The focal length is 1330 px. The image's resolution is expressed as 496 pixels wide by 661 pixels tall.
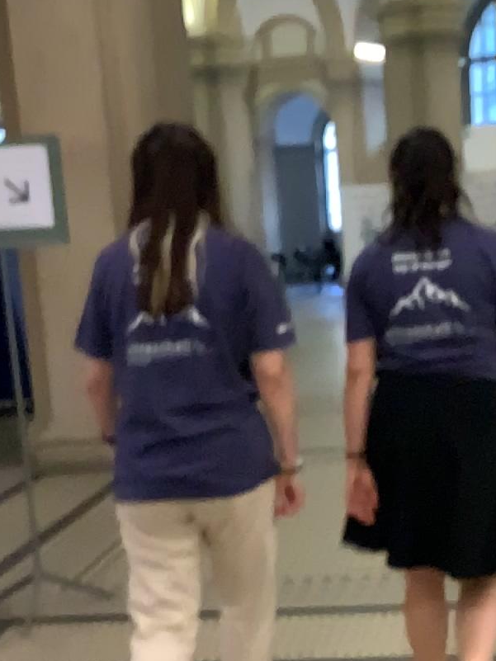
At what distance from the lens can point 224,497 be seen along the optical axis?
3.19 meters

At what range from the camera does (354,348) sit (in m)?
3.46

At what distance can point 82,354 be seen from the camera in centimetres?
323

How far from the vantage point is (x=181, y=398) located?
3.15 m

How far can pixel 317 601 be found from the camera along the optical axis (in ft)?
16.1

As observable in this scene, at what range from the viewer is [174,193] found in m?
3.19

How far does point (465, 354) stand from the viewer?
11.0 feet
